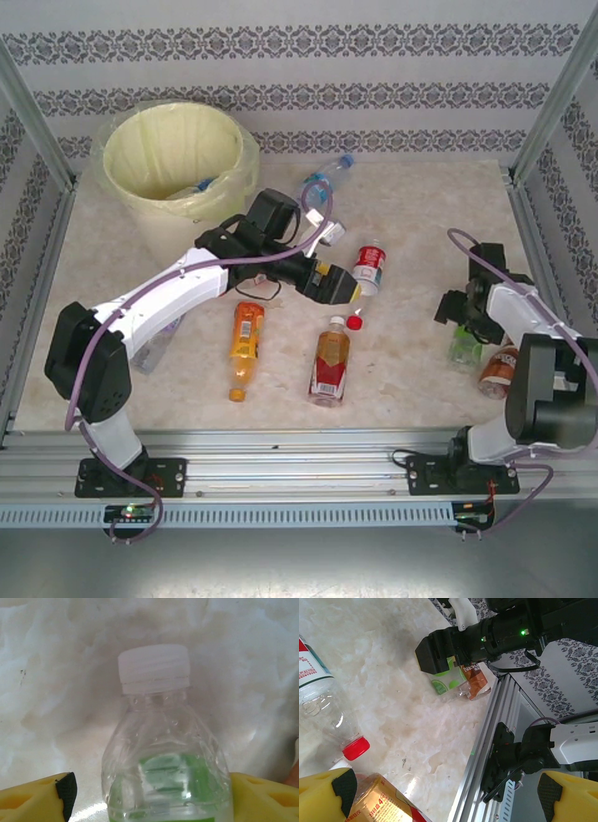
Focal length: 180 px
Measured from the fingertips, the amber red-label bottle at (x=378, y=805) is 15.6 centimetres away.
